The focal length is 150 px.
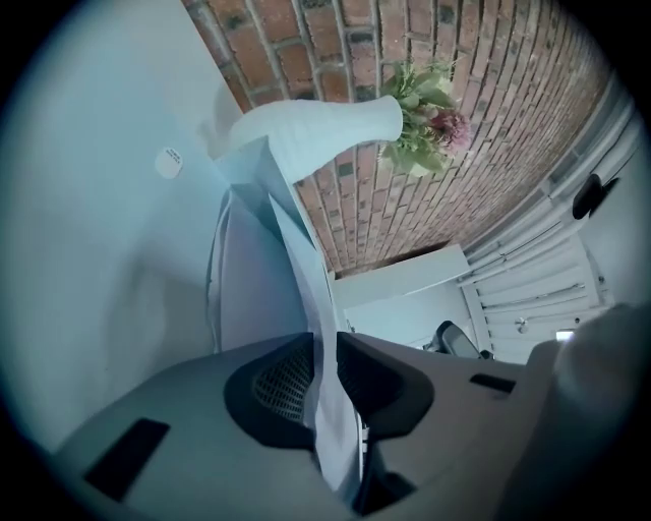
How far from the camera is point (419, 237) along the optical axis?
101.1 centimetres

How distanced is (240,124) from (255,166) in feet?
0.22

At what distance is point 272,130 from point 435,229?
45.97 inches

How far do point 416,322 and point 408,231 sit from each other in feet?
5.84

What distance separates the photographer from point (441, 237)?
113.5 cm

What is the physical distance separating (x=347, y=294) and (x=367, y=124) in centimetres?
119.1

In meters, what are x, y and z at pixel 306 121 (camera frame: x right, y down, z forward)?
(-0.018, -0.139, 0.125)

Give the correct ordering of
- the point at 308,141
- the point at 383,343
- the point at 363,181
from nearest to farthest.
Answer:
the point at 383,343, the point at 308,141, the point at 363,181

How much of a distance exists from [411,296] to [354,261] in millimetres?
1570

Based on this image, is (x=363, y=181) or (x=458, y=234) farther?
(x=458, y=234)

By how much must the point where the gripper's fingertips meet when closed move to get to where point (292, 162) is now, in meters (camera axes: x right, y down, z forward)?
(-0.043, -0.157, 0.038)

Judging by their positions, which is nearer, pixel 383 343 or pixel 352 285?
pixel 383 343

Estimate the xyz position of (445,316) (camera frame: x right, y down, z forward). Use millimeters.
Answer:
(1857, 906, 1944)

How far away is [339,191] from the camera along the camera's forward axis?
467mm

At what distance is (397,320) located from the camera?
2062mm

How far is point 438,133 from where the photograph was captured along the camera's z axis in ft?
0.43

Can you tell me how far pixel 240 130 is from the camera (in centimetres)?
11.7

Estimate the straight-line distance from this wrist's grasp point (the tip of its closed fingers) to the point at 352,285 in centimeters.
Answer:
117.5

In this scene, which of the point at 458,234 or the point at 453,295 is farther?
the point at 453,295

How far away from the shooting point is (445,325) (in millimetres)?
149

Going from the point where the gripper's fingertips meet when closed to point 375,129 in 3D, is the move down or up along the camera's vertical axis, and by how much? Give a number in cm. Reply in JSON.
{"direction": "up", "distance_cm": 20.8}

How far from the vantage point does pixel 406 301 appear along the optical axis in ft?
6.93

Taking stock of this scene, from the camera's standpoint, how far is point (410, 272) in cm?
118.9

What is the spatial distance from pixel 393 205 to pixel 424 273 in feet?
2.85

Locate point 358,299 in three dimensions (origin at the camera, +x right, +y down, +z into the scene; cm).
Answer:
(27.3, 33.3, 120.4)

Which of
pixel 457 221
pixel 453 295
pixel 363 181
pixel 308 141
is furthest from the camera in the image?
pixel 453 295

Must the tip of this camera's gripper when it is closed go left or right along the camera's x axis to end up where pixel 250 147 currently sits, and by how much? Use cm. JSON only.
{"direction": "left", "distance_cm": 6.5}
